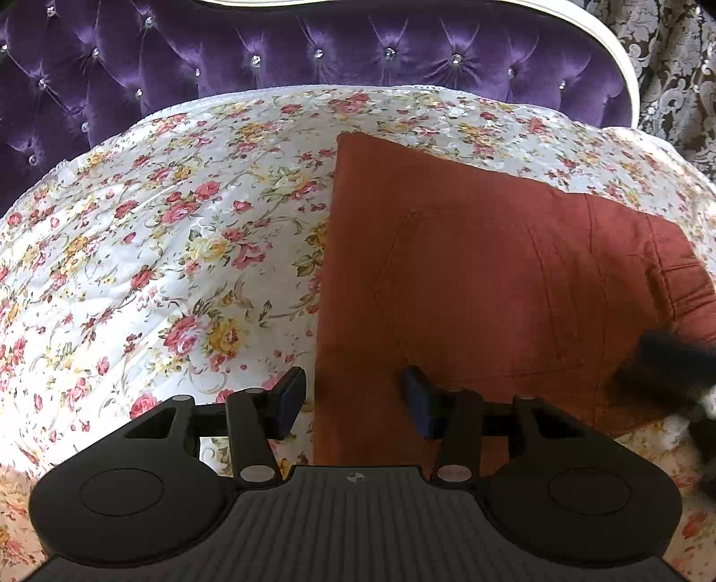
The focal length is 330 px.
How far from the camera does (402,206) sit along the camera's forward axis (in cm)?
19.7

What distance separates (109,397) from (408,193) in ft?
0.766

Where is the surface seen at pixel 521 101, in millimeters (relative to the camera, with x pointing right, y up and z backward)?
(254, 304, -399)

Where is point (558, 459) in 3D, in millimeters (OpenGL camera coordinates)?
(45, -35, -57)

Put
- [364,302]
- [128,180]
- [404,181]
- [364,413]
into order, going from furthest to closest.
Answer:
[128,180]
[404,181]
[364,302]
[364,413]

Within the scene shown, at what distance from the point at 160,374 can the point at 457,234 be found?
0.642 feet

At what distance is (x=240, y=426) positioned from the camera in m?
0.079

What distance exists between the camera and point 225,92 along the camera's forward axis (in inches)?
15.74

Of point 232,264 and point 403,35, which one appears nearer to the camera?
point 232,264

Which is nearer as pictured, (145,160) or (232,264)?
(232,264)

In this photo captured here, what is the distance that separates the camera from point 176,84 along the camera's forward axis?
0.371m

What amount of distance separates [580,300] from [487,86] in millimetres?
389

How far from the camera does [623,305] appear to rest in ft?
0.542

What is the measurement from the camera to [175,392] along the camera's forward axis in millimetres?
167

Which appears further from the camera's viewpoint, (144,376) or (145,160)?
(145,160)

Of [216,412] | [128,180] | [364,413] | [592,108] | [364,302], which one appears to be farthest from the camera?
[592,108]

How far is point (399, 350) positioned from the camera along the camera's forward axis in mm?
154

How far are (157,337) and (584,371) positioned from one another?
253 mm

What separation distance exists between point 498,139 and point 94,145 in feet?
1.943

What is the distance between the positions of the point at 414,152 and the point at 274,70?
0.319m

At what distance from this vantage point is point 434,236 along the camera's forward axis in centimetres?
18.6

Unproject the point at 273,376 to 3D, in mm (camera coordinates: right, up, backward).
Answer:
(-45, -42, -172)

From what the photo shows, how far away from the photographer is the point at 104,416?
156mm
